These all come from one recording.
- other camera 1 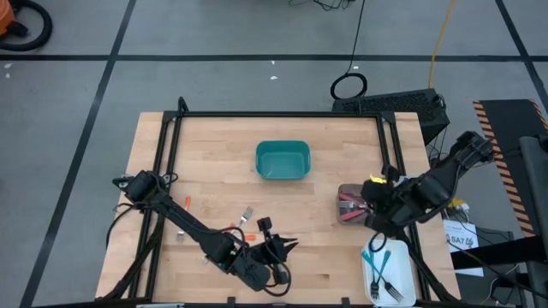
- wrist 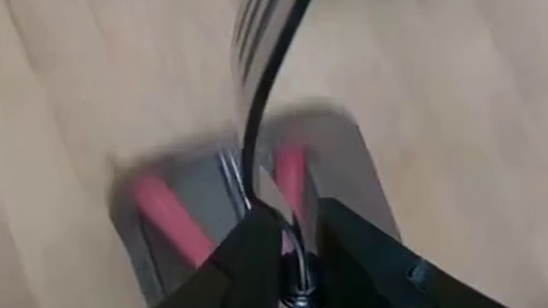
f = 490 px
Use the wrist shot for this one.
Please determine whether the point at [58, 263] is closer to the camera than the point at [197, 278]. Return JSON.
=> {"answer": false}
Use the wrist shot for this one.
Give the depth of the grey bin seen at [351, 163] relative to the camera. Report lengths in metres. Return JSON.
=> {"answer_m": 0.279}
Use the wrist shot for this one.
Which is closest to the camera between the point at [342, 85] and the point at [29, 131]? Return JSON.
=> {"answer": "point at [29, 131]"}
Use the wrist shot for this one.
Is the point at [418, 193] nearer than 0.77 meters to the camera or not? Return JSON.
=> {"answer": true}
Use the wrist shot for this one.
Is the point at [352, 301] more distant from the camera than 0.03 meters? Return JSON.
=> {"answer": true}
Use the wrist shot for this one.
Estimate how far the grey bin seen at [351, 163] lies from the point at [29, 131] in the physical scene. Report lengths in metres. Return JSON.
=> {"answer_m": 0.205}
